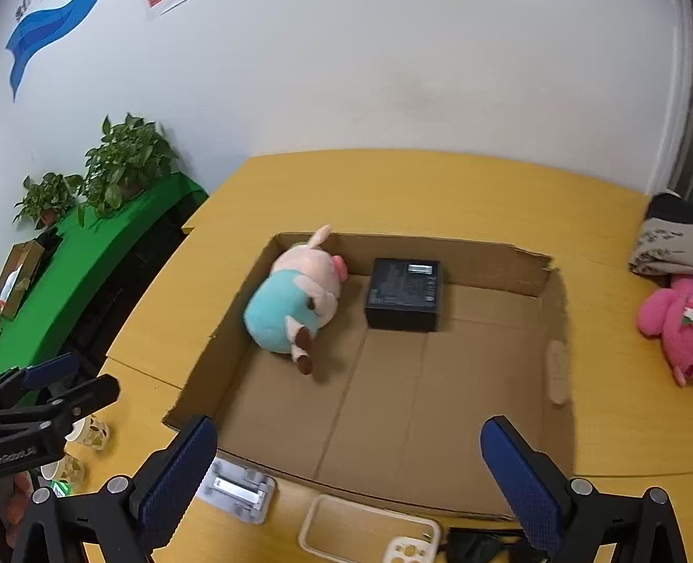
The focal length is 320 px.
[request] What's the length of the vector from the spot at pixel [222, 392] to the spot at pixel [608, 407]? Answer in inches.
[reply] Straight line: 20.6 in.
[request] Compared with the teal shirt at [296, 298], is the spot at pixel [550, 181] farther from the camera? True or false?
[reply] true
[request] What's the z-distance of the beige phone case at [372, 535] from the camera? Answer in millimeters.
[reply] Roughly 251 mm.
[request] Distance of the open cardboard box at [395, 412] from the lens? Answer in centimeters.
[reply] It's 34.3 cm away.
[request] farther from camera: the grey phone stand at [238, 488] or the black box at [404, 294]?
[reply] The farther one is the black box.
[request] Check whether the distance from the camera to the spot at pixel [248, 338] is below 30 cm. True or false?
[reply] false
